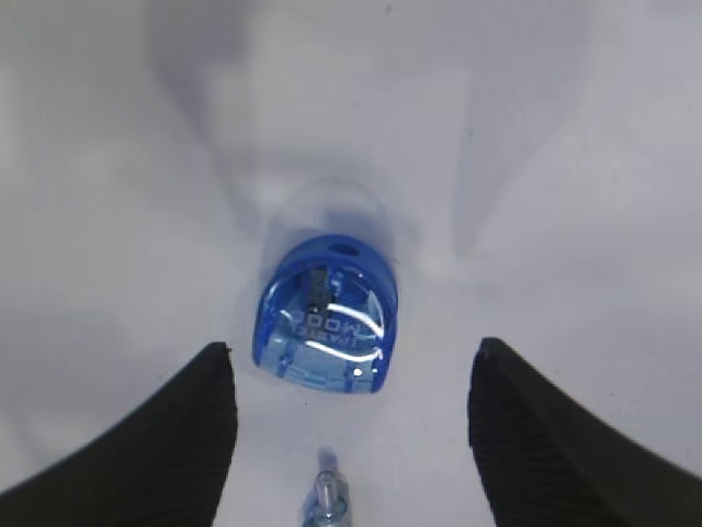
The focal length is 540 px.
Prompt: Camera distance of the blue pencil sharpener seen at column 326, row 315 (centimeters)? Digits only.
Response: 13.4

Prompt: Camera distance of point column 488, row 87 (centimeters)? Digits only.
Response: 13.1

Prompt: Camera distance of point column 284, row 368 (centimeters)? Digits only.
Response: 14.1

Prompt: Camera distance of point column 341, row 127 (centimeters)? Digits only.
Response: 13.8

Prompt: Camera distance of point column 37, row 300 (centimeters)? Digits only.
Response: 16.2

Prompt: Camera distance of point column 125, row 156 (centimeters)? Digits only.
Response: 14.6

